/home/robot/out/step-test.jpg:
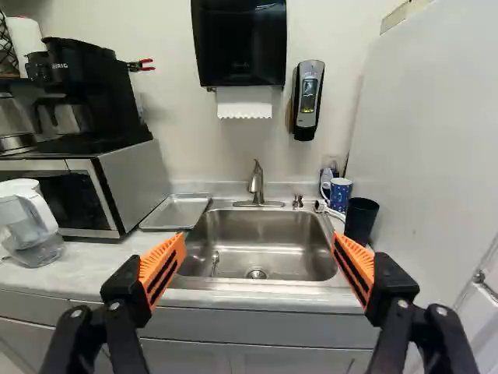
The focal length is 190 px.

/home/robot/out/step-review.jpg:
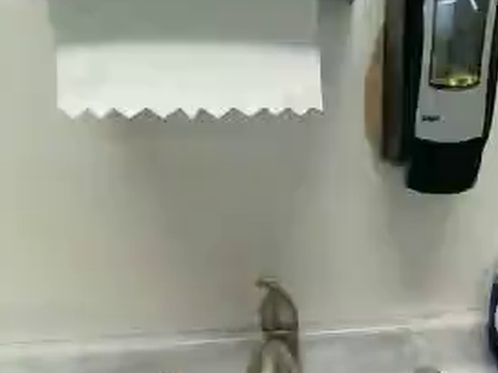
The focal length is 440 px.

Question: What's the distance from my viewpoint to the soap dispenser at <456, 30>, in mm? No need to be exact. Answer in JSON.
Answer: {"estimate_mm": 453}

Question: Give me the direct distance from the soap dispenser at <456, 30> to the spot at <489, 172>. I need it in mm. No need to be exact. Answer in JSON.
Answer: {"estimate_mm": 211}

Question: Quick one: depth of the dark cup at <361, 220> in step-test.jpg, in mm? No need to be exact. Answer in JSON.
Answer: {"estimate_mm": 572}

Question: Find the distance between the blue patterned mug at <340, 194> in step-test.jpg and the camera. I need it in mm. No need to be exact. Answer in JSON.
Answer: {"estimate_mm": 817}

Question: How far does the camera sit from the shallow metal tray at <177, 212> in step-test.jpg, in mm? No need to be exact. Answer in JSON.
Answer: {"estimate_mm": 871}

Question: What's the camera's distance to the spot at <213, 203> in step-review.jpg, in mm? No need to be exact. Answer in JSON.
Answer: {"estimate_mm": 613}

